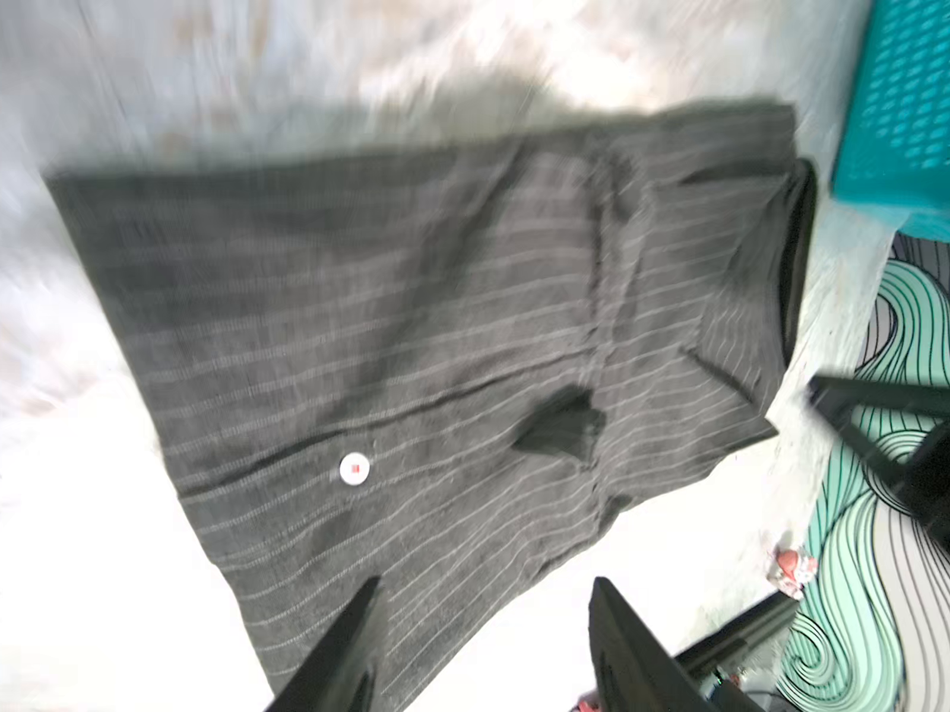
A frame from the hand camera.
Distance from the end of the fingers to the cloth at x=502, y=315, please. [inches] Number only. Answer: 4.9
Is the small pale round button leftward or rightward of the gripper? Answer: left
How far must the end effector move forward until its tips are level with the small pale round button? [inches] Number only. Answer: 3.0
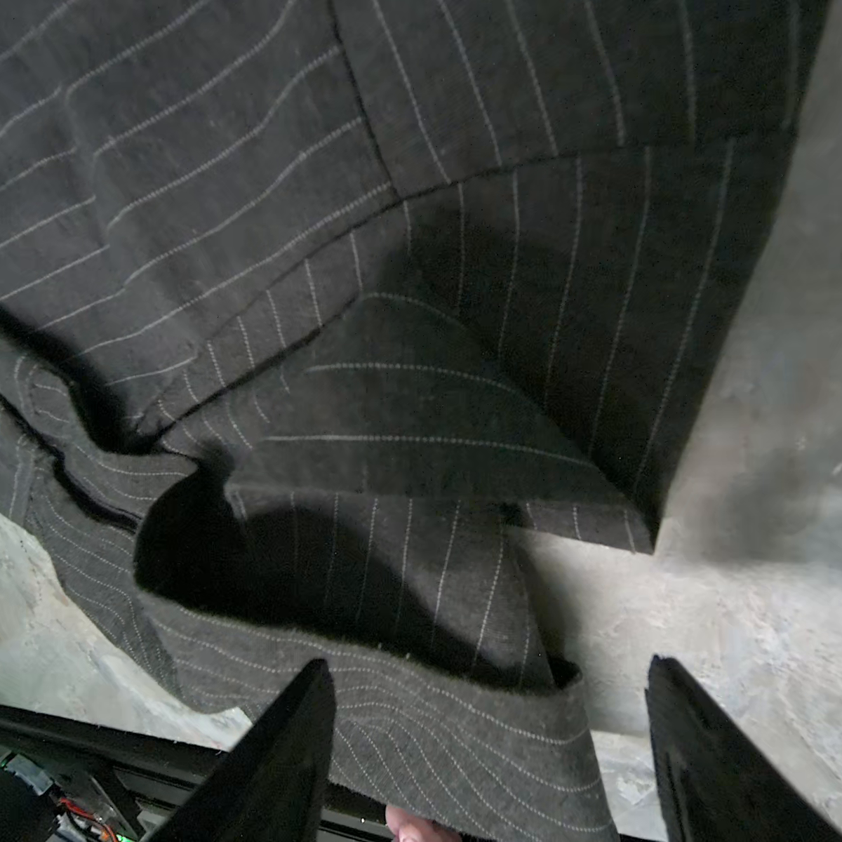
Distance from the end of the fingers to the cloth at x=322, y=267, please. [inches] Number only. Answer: 3.5
